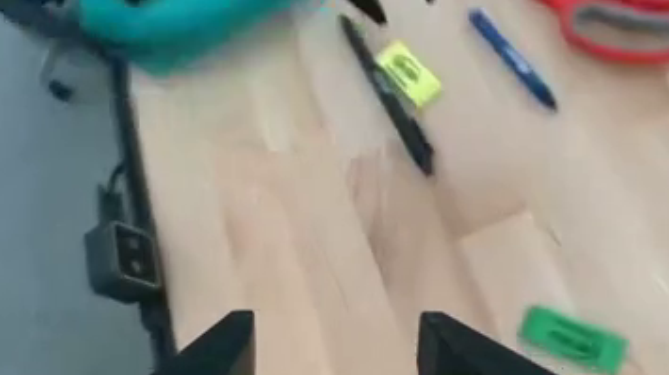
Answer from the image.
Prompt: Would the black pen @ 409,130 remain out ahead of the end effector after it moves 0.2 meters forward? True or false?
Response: true

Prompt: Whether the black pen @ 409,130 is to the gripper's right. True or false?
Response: true

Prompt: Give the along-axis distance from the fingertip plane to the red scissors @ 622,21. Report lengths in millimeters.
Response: about 271 millimeters

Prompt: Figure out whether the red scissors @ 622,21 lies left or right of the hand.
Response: right

